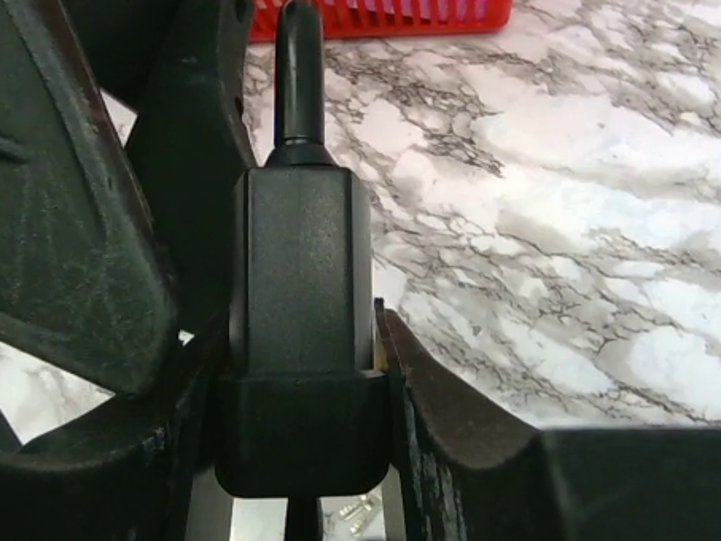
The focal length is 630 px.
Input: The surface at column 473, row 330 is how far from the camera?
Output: 412 millimeters
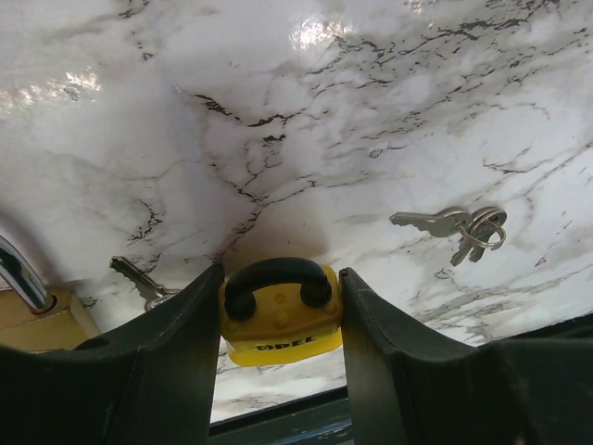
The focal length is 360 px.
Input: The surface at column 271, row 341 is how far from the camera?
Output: 130 millimeters
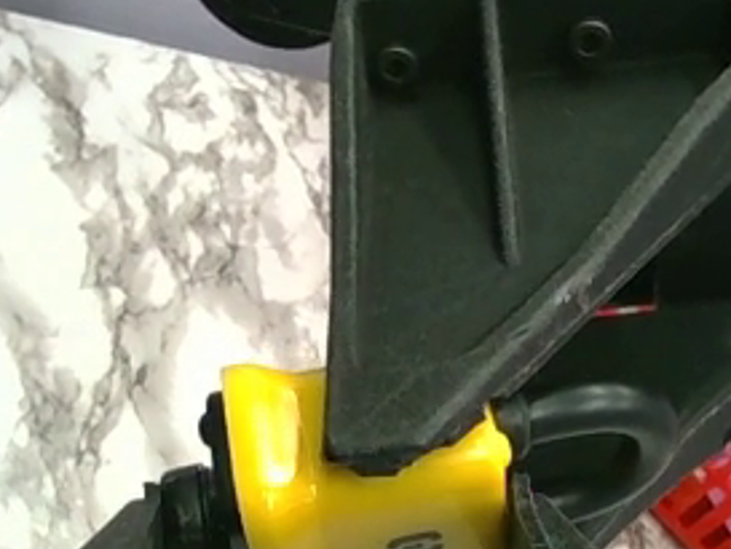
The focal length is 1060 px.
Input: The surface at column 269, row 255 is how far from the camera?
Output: 634 millimeters
